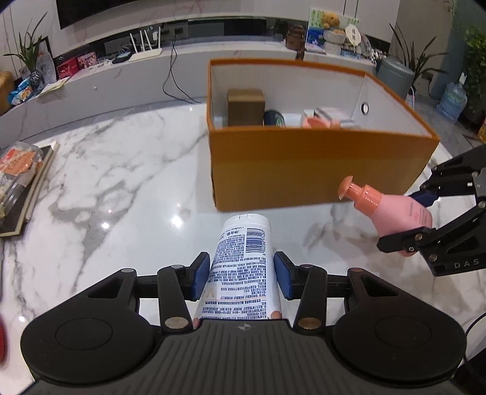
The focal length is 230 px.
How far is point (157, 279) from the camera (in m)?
0.089
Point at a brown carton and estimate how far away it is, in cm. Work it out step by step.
Pixel: (245, 106)
Endpoints: (227, 107), (265, 107)
Span in pixels = 265 − 227 = 38 px
Actual span ≈ 5.8 cm
Depth = focal length × actual span ÷ span in pixels = 230 × 5.8 ÷ 38 = 35.1 cm
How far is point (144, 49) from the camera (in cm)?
106.0
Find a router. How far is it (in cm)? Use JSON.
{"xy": [146, 52], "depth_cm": 105.0}
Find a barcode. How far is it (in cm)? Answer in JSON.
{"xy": [255, 240], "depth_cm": 14.7}
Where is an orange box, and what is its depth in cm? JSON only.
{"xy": [304, 170], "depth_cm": 22.1}
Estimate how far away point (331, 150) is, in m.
0.203
